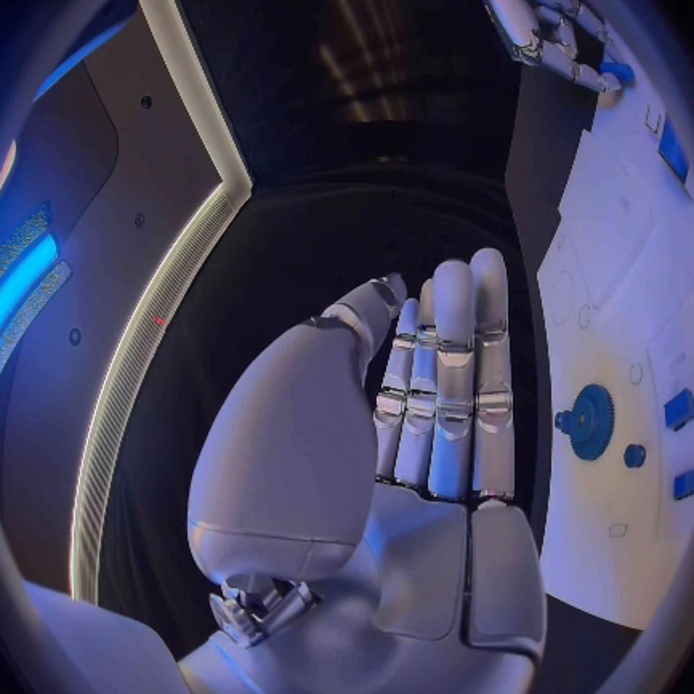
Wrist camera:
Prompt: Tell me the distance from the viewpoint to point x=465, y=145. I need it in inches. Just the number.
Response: 31.4

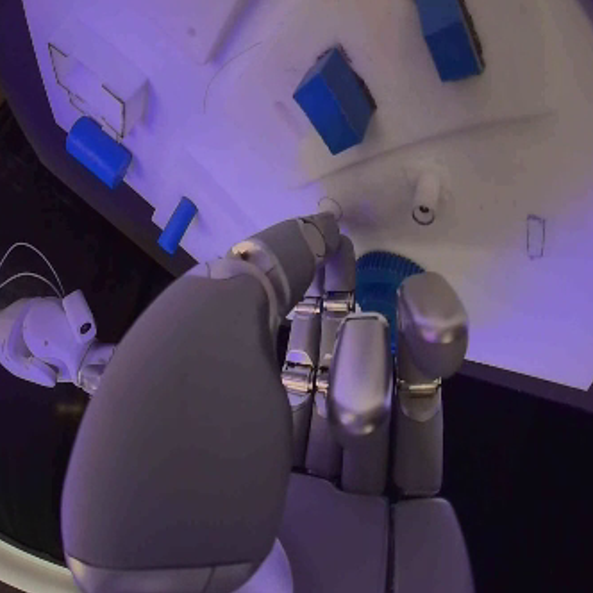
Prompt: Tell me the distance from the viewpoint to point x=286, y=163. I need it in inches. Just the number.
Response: 4.8

